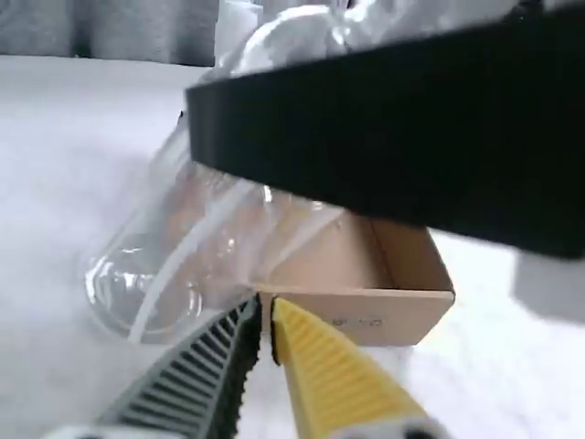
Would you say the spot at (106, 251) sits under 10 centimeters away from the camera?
no
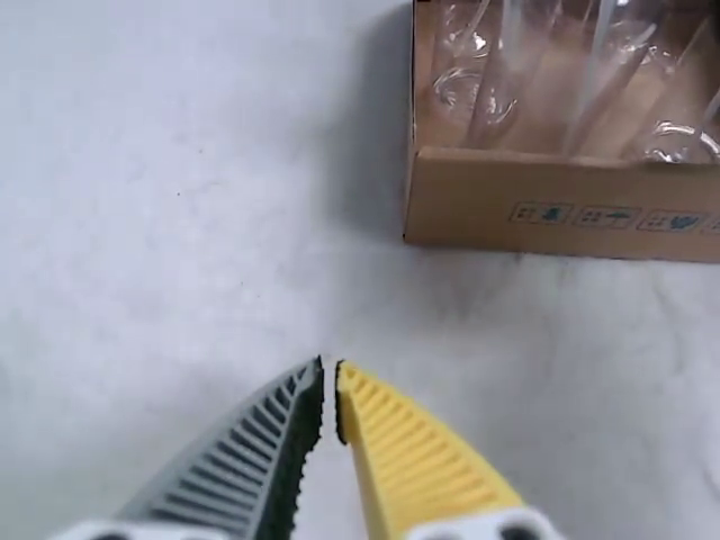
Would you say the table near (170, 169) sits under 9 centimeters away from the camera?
no
